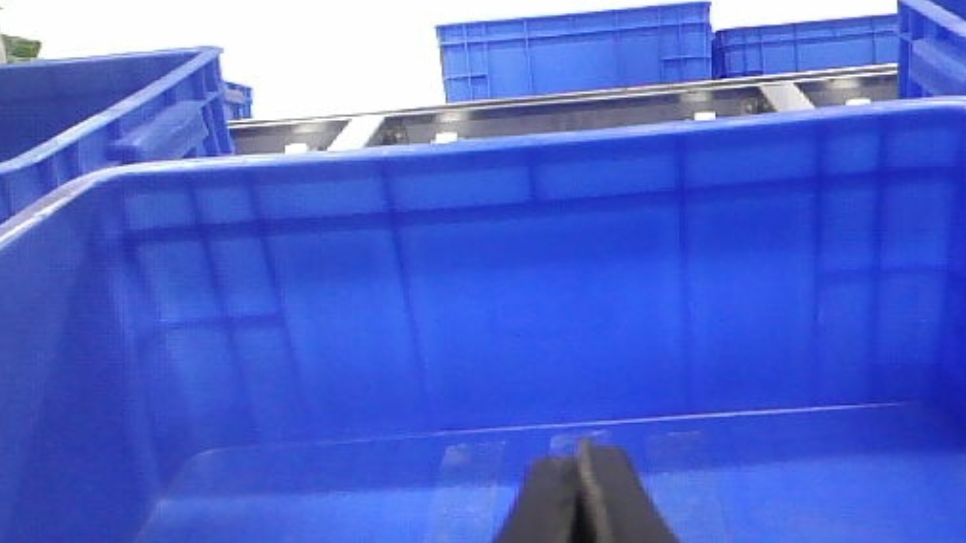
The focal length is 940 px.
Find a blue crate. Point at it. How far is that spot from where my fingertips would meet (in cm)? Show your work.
Where the fingertips would meet: at (584, 525), depth ≈ 11.7 cm
Blue crate: at (653, 44), depth ≈ 147.3 cm
Ahead = object depth - fingertip depth = 147.3 - 11.7 = 135.6 cm
Right of the fingertips ≈ 14.2 cm
Down from the fingertips ≈ -37.9 cm
Distance = sqrt(ahead^2 + right^2 + down^2) = sqrt(135.6^2 + 14.2^2 + (-37.9)^2) = 141.5 cm
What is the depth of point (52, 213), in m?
0.407
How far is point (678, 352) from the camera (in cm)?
48.1
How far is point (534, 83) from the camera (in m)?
1.487
